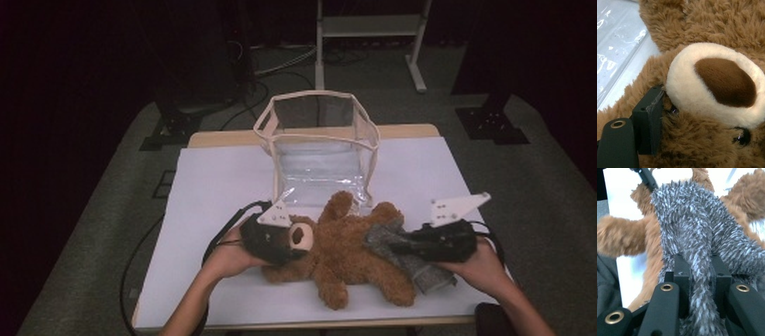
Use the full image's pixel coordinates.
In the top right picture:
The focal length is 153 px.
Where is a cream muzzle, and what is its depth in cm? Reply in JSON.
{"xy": [686, 84], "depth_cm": 8.5}
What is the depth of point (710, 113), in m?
0.083
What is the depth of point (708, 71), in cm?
8.4
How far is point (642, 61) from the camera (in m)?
0.222
